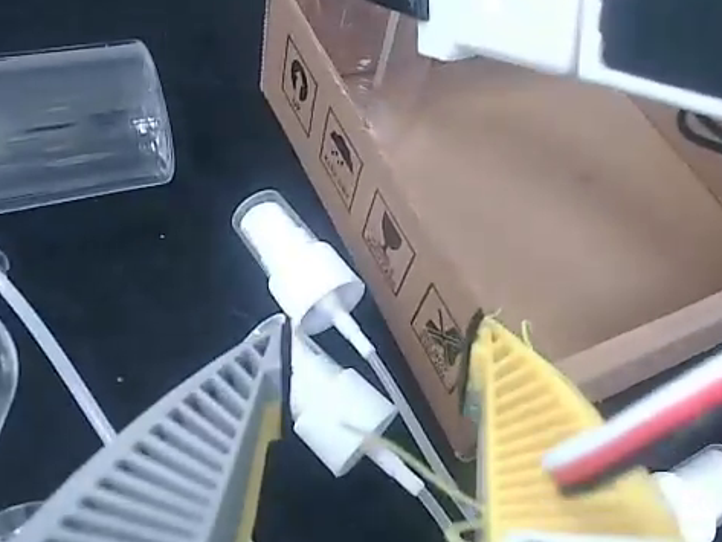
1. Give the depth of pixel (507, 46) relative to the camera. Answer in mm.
134 millimeters, roughly.
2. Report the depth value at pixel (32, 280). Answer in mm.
Its depth is about 204 millimeters.
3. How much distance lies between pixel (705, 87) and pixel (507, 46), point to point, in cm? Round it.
My estimate is 4 centimeters.
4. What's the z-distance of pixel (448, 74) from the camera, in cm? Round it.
28 centimeters from the camera.
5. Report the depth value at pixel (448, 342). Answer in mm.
Around 173 millimeters.
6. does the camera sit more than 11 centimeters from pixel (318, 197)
Yes.
